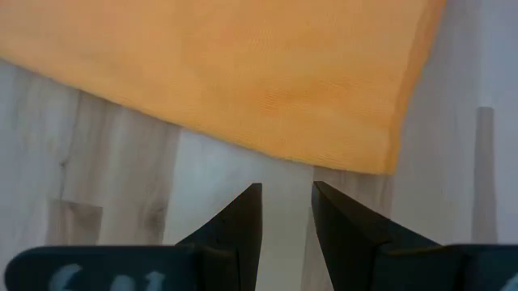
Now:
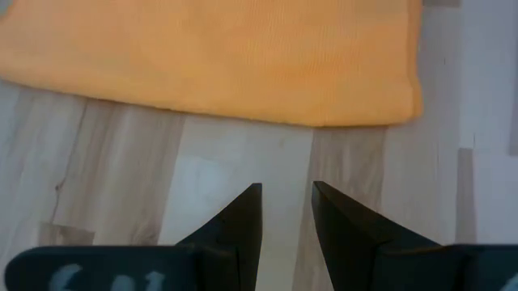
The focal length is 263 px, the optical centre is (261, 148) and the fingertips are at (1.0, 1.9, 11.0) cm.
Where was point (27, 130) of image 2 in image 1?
[27, 110]
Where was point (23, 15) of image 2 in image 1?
out of view
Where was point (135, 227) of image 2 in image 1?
[143, 202]
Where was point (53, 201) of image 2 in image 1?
[60, 177]
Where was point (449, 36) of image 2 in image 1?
out of view
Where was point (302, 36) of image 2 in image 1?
out of view
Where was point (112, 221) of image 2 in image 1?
[119, 198]
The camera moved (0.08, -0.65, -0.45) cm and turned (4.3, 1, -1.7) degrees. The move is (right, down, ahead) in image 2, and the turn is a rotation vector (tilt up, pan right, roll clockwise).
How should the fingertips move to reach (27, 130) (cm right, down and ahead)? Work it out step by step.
Same point in image 1: (27, 110)
Lens distortion: small
With the camera's turn undone = (27, 110) rotated by (-4.3, -1, 1.7) degrees = (22, 123)
Parallax in y = 123 - 130 = -7 px, too small to triangulate
Depth: about 18.9 cm
Right of the camera: about -17.1 cm
Down from the camera: about -1.3 cm
From the fingertips = (right, down, depth) - fingertips = (-17.1, -1.3, 18.9) - (1.0, 1.9, 11.0) = (-18.1, -3.2, 7.9) cm
Between the fingers? no
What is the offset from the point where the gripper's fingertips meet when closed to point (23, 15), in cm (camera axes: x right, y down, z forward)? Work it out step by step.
Same point in image 1: out of view, so can't triangulate
Depth: about 21.0 cm
Right of the camera: about -19.2 cm
Down from the camera: about -10.8 cm
From the fingertips = (right, down, depth) - fingertips = (-19.2, -10.8, 21.0) - (1.0, 1.9, 11.0) = (-20.2, -12.7, 10.0) cm
Between the fingers? no
